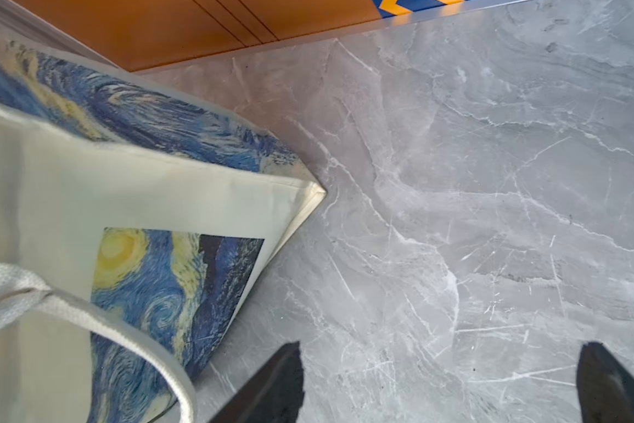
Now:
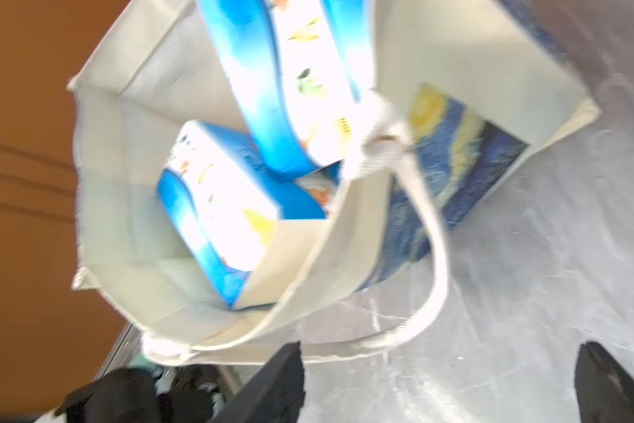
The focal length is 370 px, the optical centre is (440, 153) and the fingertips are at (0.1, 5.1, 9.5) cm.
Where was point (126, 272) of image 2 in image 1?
out of view
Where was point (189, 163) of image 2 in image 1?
out of view
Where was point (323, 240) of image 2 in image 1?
out of view
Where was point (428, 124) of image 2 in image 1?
[133, 259]
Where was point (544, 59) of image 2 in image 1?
[237, 172]
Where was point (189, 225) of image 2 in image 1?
out of view
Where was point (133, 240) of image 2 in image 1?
out of view
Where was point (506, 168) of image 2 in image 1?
[250, 267]
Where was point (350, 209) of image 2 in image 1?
out of view
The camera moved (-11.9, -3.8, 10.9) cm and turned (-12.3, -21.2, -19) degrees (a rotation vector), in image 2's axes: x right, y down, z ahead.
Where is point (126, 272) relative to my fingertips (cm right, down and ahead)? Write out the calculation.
Same point in image 1: out of view, so can't triangulate
Depth ~ 23.2 cm
Right of the camera ~ -19.8 cm
Down from the camera ~ 7.0 cm
From the fingertips = (right, down, depth) - fingertips = (-19.8, 7.0, 23.2) - (0.1, 5.1, 9.5) = (-19.9, 1.9, 13.7) cm
Between the fingers? no
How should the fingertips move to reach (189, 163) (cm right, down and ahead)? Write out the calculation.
Same point in image 1: out of view, so can't triangulate
Depth ~ 26.1 cm
Right of the camera = (x - centre x) * depth / focal length = (189 - 440) * 26.1 / 370 = -17.7 cm
Down from the camera = (y - centre y) * depth / focal length = (163 - 153) * 26.1 / 370 = 0.7 cm
From the fingertips = (right, down, depth) - fingertips = (-17.7, 0.7, 26.1) - (0.1, 5.1, 9.5) = (-17.8, -4.4, 16.6) cm
Between the fingers? no
